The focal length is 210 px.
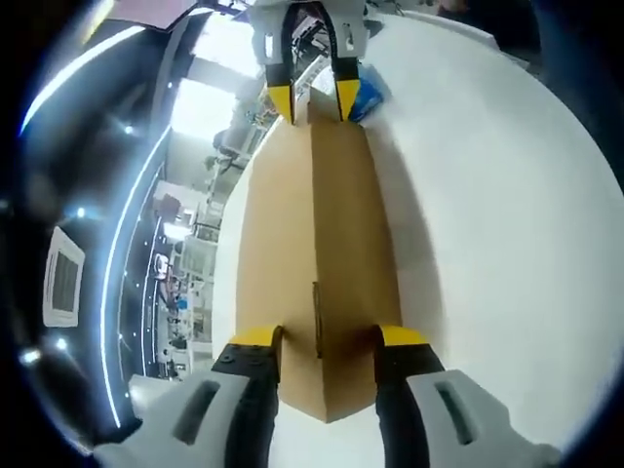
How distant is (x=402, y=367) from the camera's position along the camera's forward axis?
0.065 meters

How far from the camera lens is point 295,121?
18.6 centimetres

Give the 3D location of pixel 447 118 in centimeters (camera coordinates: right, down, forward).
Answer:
(12.1, -11.5, 15.1)

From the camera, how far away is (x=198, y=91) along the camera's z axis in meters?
3.336

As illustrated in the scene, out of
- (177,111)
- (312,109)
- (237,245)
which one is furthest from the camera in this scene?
(177,111)

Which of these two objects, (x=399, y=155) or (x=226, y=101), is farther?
(x=226, y=101)

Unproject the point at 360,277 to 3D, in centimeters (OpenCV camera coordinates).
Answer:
(2.3, 2.7, 12.8)

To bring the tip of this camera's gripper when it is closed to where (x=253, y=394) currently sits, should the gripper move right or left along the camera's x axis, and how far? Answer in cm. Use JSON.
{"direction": "left", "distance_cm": 2.2}

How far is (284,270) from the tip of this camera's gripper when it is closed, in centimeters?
3.7

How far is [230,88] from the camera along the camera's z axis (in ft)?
11.578

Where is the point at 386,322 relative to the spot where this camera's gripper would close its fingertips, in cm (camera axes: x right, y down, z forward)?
(4.7, 1.1, 0.7)

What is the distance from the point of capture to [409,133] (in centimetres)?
18.8

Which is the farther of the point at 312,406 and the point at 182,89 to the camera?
the point at 182,89

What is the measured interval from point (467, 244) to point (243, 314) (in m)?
0.202

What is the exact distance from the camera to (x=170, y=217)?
2653 mm

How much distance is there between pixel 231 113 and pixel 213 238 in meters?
3.094

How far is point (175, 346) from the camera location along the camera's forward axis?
3607 mm

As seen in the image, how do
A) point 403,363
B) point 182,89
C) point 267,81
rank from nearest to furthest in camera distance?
1. point 403,363
2. point 267,81
3. point 182,89

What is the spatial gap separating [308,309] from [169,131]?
6.308 m

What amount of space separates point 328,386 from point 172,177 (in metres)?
6.750

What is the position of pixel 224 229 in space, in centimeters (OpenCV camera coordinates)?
(-47.5, -2.9, 90.6)

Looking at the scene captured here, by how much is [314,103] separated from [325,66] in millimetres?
266

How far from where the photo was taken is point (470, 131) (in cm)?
13.0

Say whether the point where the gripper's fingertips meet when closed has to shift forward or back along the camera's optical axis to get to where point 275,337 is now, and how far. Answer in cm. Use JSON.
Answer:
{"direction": "back", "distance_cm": 2.8}

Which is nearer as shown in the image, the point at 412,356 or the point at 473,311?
the point at 412,356

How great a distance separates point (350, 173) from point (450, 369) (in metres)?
0.177

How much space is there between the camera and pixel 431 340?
0.420 ft
